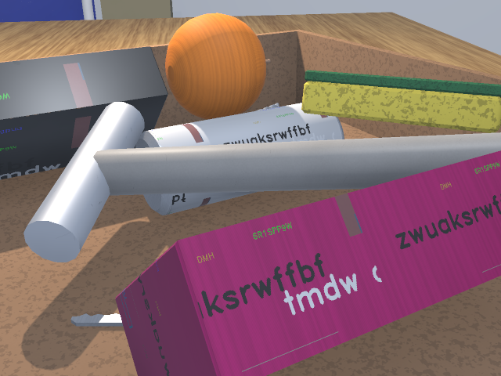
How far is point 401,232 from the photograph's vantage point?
16.7cm

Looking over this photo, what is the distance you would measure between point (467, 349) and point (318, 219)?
0.400ft

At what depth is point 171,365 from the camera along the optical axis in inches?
6.61

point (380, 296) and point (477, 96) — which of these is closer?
point (380, 296)

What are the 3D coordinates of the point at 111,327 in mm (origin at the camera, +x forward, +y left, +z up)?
(252, 63, -63)

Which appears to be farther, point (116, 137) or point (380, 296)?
point (116, 137)

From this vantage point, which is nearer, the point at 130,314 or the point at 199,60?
the point at 130,314

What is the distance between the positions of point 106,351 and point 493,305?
0.583 feet

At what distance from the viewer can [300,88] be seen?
565 millimetres

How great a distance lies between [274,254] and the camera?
14.9 cm

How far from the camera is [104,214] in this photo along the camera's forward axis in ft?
1.159

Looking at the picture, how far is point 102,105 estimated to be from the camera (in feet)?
1.185

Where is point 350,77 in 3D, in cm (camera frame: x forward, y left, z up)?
(30.7, -5.5, 6.1)

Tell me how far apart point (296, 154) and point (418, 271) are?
0.393ft

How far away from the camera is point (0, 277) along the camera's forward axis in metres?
0.289

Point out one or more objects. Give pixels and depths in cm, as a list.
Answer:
- hammer (221,171): 27.9 cm

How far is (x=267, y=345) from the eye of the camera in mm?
140

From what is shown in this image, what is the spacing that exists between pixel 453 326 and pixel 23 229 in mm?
246
